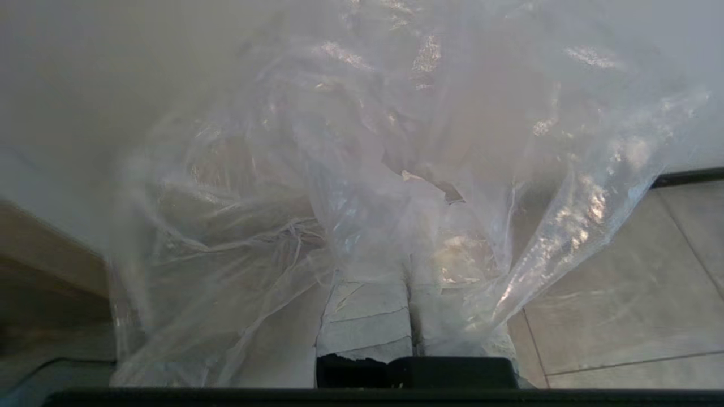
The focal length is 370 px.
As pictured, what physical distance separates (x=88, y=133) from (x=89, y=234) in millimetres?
250

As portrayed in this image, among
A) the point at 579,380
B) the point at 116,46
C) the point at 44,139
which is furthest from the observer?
the point at 579,380

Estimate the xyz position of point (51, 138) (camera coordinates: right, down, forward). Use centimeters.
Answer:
(-44.8, -9.5, 51.9)

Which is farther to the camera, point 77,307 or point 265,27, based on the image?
point 77,307

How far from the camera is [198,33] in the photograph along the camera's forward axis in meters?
0.417

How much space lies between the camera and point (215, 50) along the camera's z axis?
0.439 metres

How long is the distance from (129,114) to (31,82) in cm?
10.3

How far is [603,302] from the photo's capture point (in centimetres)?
71.4

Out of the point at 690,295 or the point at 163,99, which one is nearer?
the point at 163,99

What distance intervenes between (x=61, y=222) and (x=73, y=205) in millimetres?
42

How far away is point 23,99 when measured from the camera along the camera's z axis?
0.459 metres

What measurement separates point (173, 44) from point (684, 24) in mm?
670

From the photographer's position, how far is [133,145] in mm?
549

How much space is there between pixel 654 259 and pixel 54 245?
1.115 metres

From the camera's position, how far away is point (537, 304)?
71.5cm

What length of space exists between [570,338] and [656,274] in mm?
240

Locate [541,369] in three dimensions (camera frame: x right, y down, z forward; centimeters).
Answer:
(32.0, 29.7, 65.7)

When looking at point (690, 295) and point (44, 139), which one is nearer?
point (44, 139)

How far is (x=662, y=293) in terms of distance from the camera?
0.717m

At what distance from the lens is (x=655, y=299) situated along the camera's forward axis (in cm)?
71.3

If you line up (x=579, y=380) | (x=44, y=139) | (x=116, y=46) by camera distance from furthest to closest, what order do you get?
(x=579, y=380) → (x=44, y=139) → (x=116, y=46)

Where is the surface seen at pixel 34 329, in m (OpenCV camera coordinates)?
(-0.653, 0.246, 0.720)

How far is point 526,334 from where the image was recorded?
27.12 inches
